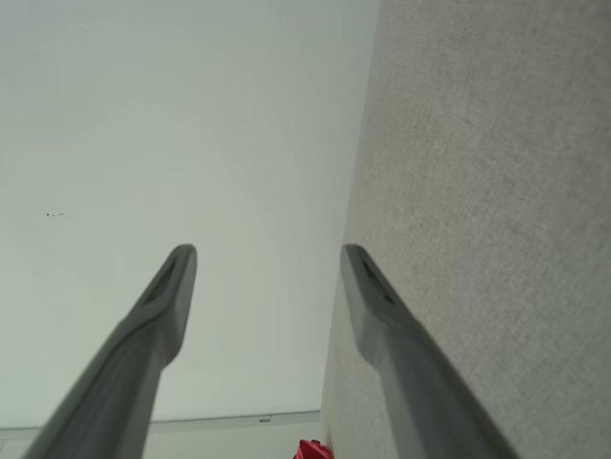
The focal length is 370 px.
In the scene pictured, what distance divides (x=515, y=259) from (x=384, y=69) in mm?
194

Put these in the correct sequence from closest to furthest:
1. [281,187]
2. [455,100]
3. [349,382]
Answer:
[455,100] < [349,382] < [281,187]

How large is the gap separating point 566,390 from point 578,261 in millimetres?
51

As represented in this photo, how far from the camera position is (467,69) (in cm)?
19.1

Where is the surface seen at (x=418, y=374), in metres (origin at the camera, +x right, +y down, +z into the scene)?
(0.022, 0.028, 0.071)

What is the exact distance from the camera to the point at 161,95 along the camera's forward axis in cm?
55.2

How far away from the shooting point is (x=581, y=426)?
0.14 meters

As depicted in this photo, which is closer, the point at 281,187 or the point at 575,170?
the point at 575,170

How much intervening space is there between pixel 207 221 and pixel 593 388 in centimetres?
60.2

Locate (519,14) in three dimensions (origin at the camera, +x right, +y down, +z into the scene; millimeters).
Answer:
(88, -89, 157)

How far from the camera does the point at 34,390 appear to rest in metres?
0.80

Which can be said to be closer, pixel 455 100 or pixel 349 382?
pixel 455 100

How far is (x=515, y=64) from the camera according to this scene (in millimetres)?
160

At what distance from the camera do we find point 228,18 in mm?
519

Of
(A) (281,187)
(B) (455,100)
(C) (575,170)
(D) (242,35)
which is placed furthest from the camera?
(A) (281,187)

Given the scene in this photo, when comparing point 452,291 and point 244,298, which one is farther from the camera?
point 244,298

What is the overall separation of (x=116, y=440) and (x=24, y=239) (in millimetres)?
747

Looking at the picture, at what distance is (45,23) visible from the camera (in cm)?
47.5

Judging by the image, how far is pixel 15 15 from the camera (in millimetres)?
463

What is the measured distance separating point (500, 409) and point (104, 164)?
62.9 cm

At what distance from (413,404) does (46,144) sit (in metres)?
0.69

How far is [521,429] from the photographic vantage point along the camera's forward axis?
0.17 meters

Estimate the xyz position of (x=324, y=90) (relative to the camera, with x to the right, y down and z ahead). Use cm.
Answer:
(2.8, -22.3, 59.1)
